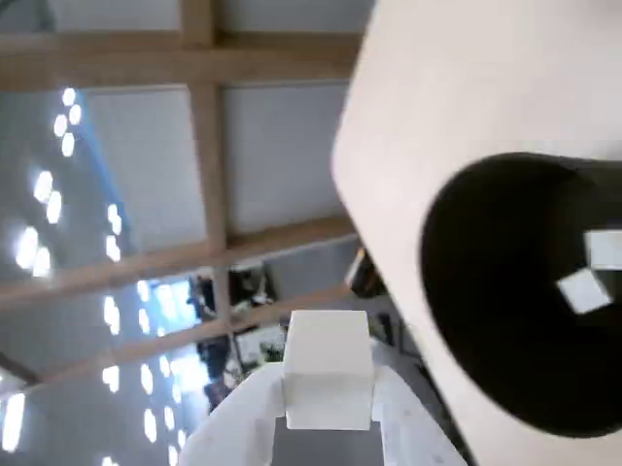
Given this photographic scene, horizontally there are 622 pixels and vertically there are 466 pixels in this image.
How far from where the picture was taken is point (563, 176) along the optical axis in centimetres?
20.6

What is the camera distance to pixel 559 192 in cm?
21.7

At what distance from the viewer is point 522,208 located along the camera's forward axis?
8.84 inches

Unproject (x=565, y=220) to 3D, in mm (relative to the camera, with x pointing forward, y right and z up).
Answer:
(218, 182, 22)

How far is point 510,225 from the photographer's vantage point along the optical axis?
0.754 feet

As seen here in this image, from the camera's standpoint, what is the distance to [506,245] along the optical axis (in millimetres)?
236

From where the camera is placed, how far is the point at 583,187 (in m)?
0.203

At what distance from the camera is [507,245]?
0.774 ft

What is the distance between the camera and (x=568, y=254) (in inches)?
8.71

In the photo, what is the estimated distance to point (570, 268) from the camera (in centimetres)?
22.2
